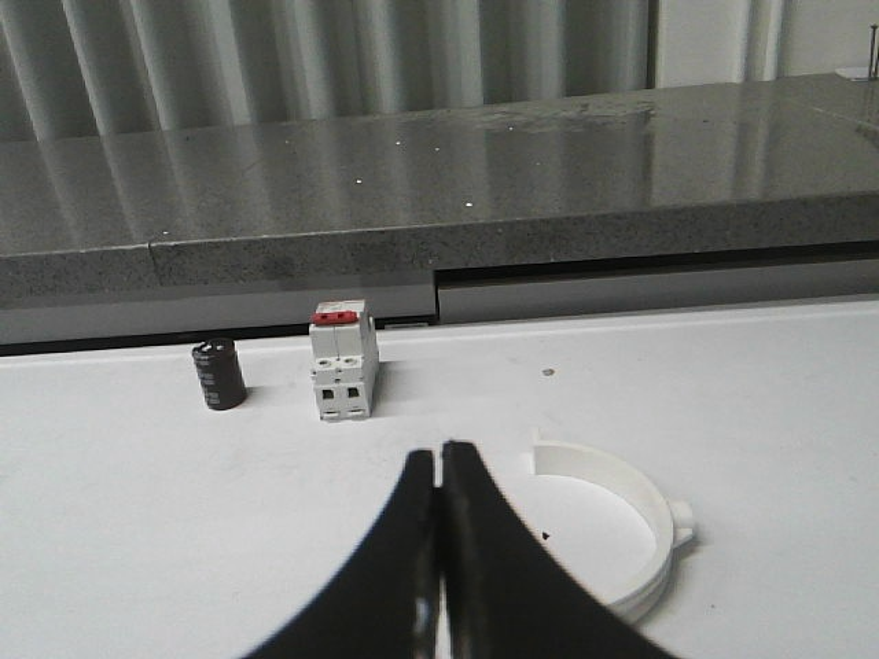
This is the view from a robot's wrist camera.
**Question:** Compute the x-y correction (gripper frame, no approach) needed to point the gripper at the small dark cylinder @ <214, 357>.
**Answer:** left 16.2 centimetres and down 12.8 centimetres

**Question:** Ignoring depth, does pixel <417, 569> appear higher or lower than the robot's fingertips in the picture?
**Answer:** lower

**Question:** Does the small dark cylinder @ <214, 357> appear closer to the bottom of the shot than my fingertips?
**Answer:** no

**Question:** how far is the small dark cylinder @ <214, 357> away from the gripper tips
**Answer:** roughly 39.9 centimetres

